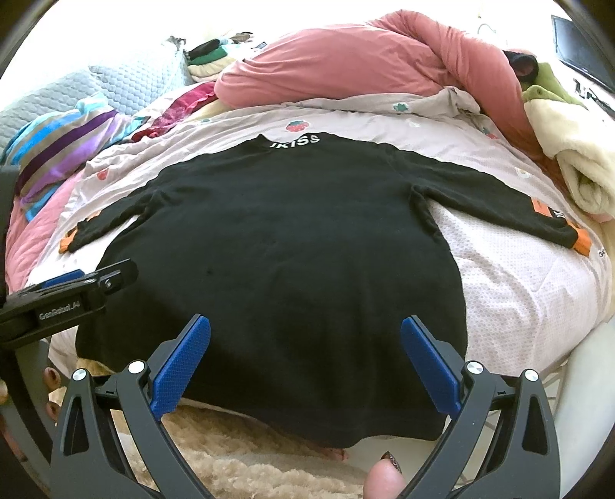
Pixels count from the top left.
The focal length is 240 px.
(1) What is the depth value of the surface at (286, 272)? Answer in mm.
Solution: 211 mm
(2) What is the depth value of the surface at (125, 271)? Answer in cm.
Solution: 13.4 cm
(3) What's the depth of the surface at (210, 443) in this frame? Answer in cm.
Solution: 17.0 cm
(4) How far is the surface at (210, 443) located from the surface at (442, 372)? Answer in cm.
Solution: 24.0 cm
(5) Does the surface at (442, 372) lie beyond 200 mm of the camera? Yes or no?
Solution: no
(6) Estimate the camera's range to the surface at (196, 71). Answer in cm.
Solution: 139.8 cm
